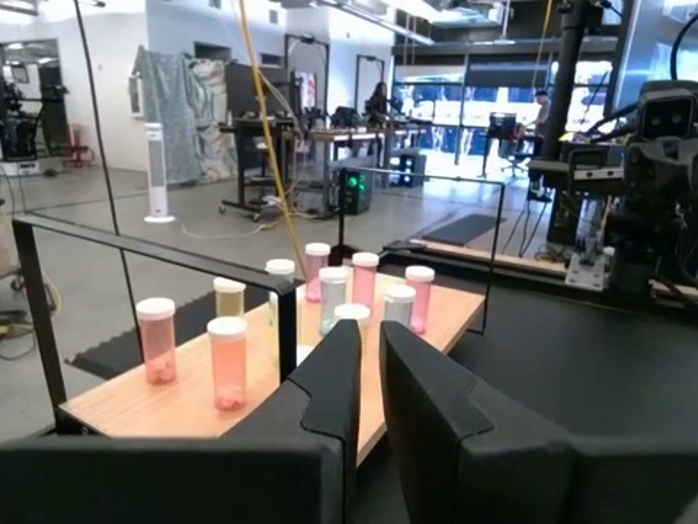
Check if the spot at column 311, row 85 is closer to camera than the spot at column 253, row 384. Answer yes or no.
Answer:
No.
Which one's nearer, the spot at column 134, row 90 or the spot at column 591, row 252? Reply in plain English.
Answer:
The spot at column 591, row 252 sits closer.
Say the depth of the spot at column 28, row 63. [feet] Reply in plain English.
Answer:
Roughly 16 feet from the viewpoint.
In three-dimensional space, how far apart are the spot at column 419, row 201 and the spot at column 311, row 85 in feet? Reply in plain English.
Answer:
Looks like 6 feet.
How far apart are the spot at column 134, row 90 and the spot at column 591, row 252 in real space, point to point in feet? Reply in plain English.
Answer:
About 18 feet, straight-line.
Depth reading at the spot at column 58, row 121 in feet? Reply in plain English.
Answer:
The depth is 16 feet.
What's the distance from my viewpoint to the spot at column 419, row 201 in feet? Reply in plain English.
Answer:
The depth is 17 feet.
